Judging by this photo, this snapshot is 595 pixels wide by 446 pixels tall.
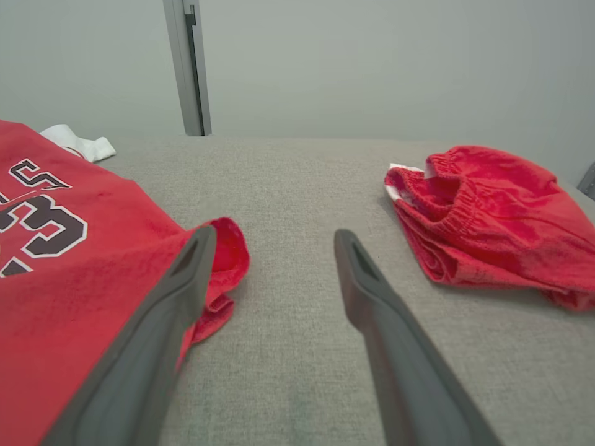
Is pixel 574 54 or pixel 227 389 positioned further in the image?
pixel 574 54

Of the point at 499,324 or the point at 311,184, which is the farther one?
the point at 311,184

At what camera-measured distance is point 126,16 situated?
0.54 metres

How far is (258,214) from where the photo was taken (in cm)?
26.8

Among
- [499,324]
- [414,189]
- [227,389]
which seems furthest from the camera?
[414,189]

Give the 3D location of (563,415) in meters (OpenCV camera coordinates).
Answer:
(0.146, 0.106, 0.167)

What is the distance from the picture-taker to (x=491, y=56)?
616 mm

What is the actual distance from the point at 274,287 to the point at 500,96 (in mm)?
717

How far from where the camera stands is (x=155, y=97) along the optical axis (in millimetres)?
641

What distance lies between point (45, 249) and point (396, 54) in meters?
0.66

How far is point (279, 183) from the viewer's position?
31.3 cm

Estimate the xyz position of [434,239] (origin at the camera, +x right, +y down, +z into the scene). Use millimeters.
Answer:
(99, 12, 226)

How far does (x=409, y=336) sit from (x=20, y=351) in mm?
194

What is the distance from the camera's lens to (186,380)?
0.533 feet

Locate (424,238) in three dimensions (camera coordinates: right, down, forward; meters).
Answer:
(0.095, 0.011, 0.235)

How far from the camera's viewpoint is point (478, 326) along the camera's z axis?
202 mm

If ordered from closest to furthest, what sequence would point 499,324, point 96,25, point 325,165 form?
point 499,324, point 325,165, point 96,25

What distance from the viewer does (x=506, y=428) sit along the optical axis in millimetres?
161

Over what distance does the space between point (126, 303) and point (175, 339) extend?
0.12 m

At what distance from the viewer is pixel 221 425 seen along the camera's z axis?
15.0 centimetres

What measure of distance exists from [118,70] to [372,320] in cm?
74.4

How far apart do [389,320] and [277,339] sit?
12.5 cm
